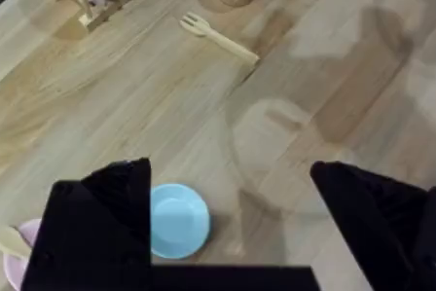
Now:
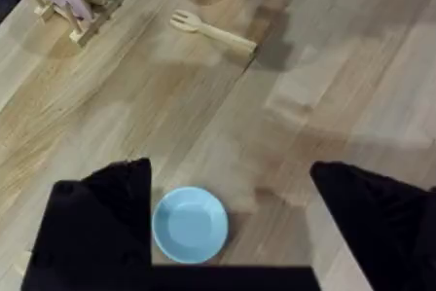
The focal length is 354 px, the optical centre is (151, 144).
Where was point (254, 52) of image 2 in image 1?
[255, 64]
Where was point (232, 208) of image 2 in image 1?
[215, 208]
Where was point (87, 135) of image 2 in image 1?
[82, 120]
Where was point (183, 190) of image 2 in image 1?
[169, 186]
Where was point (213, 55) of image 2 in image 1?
[216, 62]
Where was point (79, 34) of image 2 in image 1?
[89, 19]
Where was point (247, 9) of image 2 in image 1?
[255, 23]
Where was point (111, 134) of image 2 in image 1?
[107, 123]
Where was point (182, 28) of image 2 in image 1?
[191, 31]
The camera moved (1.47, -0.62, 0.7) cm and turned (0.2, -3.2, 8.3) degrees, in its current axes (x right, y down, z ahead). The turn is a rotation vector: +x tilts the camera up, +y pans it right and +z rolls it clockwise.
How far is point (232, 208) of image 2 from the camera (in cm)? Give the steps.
In image 1: (215, 208)
Lens distortion: small
Corrected for the turn = (215, 208) rotated by (-0.2, 3.2, -8.3) degrees = (244, 199)
Disparity in x = 244 − 232 = 12 px
Pixels from centre = 244 − 151 = 93 px
Depth = (focal length × move right − pixels from centre × move ahead) ÷ disparity = (354 × 1.47 − 93 × 0.7) ÷ 12 = (520.38 − 65.1) ÷ 12 = 455.28 ÷ 12 = 37.9 cm
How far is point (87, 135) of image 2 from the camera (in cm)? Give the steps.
In image 1: (82, 120)
Lens distortion: small
Corrected for the turn = (82, 120) rotated by (-0.2, 3.2, -8.3) degrees = (100, 130)
Disparity in x = 100 − 87 = 13 px
Pixels from centre = 100 − 151 = -51 px
Depth = (focal length × move right − pixels from centre × move ahead) ÷ disparity = (354 × 1.47 − (-51) × 0.7) ÷ 13 = (520.38 − (-35.7)) ÷ 13 = 556.08 ÷ 13 = 42.8 cm
